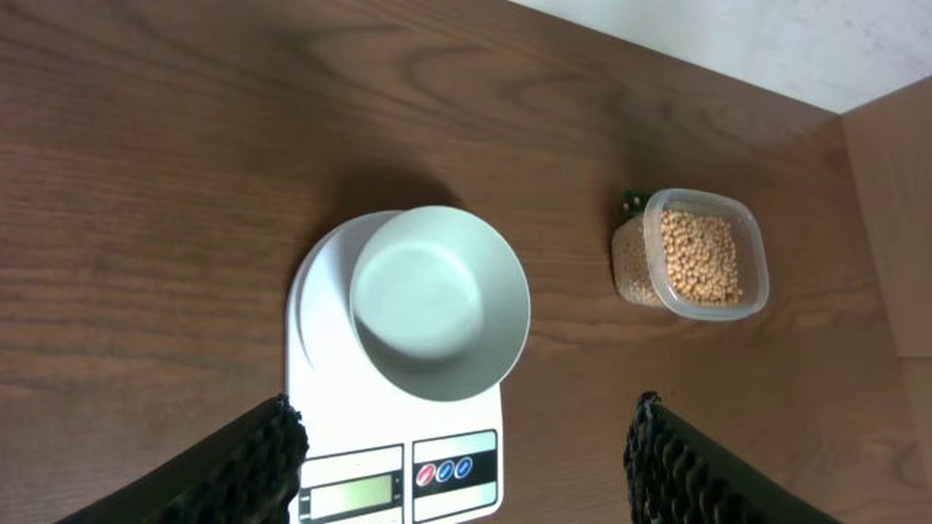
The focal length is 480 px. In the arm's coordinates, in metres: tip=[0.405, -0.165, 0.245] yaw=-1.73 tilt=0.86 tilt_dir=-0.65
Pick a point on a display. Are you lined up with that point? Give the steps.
Display: at (344, 497)
Going straight down, the gripper lands at: (279, 405)
Offset right in the image ~ 0.042 m
Offset up in the image ~ -0.055 m
Image right, in the arm's axes = (cos(yaw), sin(yaw)) = (cos(-1.73), sin(-1.73)) = (-0.159, -0.987)
Image up, in the arm's axes = (-sin(yaw), cos(yaw)) = (0.987, -0.159)
Move = offset right * image right + offset up * image up = 0.042 * (-0.159, -0.987) + (-0.055) * (0.987, -0.159) = (-0.061, -0.033) m
Goal = tip + move = (0.405, -0.165) + (-0.061, -0.033) = (0.344, -0.198) m
Length of the move = sqrt((-0.061)**2 + (-0.033)**2) = 0.069 m
Lined up (within 0.02 m)? 0.069 >= 0.02, so no
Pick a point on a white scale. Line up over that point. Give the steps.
White scale: at (402, 465)
Going straight down, the gripper lands at: (279, 405)
Offset right in the image ~ 0.079 m
Offset up in the image ~ -0.038 m
Image right, in the arm's axes = (cos(yaw), sin(yaw)) = (cos(-1.73), sin(-1.73)) = (-0.159, -0.987)
Image up, in the arm's axes = (-sin(yaw), cos(yaw)) = (0.987, -0.159)
Move = offset right * image right + offset up * image up = 0.079 * (-0.159, -0.987) + (-0.038) * (0.987, -0.159) = (-0.050, -0.072) m
Goal = tip + move = (0.405, -0.165) + (-0.050, -0.072) = (0.355, -0.237) m
Length of the move = sqrt((-0.050)**2 + (-0.072)**2) = 0.088 m
Lined up before the move (within 0.02 m)? 0.088 >= 0.02, so no
